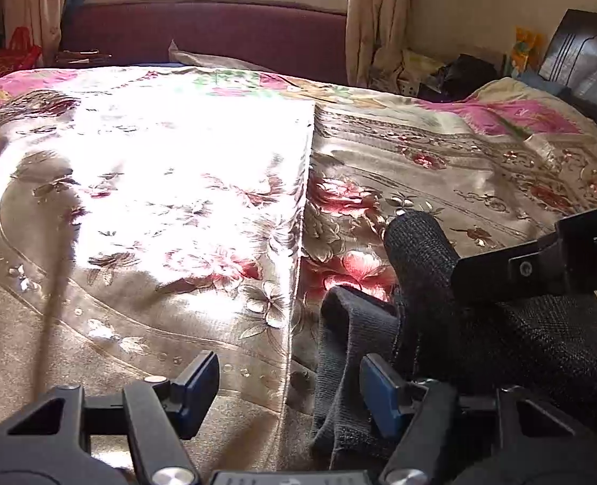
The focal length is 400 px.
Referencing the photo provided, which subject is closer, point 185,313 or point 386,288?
point 185,313

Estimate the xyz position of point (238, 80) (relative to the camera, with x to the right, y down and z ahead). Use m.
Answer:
(-0.164, -0.457, 1.044)

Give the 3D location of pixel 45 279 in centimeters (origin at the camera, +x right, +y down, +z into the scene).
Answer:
(-17.9, 2.3, 23.9)

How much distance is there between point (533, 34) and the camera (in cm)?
136.9

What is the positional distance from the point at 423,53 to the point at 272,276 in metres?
2.224

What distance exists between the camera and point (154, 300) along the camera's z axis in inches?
9.68

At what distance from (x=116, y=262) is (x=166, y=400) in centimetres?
19.5

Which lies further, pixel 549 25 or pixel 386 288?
pixel 549 25

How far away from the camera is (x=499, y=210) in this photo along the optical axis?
554 millimetres

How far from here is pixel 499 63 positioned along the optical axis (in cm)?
171.2

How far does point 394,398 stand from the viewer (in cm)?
9.7

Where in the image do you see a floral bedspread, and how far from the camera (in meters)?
(125, 217), 0.325 meters

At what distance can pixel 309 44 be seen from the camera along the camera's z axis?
1980 mm

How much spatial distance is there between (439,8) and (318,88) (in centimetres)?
143.3

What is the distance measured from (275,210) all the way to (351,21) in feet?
6.347

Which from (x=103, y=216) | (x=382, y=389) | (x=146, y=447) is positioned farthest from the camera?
(x=103, y=216)

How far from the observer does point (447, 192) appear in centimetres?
57.0

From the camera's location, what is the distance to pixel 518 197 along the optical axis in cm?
62.6
